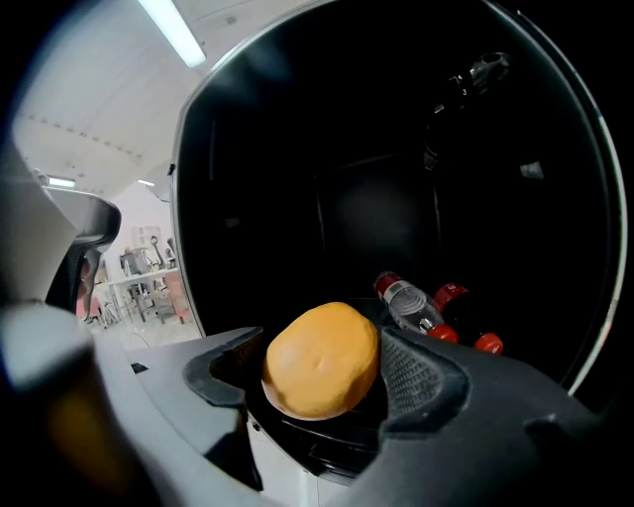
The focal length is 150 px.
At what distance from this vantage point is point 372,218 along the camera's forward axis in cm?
34.0

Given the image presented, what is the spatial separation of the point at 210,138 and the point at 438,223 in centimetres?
42.6

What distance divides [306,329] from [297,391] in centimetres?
3.5

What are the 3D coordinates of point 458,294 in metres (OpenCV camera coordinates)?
(0.183, 0.051, 0.154)

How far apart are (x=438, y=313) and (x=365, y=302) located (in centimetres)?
20.4

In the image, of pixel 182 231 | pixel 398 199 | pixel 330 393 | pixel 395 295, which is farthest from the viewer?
pixel 398 199

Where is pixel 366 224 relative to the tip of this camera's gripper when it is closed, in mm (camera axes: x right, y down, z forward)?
(118, -130, 243)

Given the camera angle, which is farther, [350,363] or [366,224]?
[366,224]

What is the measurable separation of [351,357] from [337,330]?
1.6cm

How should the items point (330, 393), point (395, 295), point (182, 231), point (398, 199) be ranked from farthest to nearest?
point (398, 199), point (395, 295), point (182, 231), point (330, 393)

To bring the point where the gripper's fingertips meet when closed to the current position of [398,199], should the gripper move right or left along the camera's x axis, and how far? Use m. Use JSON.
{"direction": "right", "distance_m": 0.186}

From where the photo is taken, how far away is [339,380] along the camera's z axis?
6.1 centimetres

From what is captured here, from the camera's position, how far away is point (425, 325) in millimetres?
154

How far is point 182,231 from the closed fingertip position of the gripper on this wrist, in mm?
163

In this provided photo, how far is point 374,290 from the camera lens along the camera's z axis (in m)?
0.34

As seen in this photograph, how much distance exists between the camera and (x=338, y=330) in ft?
0.24

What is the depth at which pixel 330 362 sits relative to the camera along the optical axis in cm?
6.5

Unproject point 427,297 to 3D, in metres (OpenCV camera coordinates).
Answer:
(0.160, 0.062, 0.192)

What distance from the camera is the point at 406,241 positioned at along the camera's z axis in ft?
1.03

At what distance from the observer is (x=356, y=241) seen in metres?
0.37

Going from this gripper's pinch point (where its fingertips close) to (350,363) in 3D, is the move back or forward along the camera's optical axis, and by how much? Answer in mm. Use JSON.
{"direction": "back", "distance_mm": 42}

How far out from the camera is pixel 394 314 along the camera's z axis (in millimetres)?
205

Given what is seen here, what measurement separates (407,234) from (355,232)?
12.4 centimetres

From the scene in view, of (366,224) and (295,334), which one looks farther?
(366,224)

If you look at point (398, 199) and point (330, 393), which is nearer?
point (330, 393)

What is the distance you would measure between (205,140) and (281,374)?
255 mm

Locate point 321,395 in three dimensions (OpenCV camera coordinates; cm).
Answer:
(0.1, 7.2, 6.0)
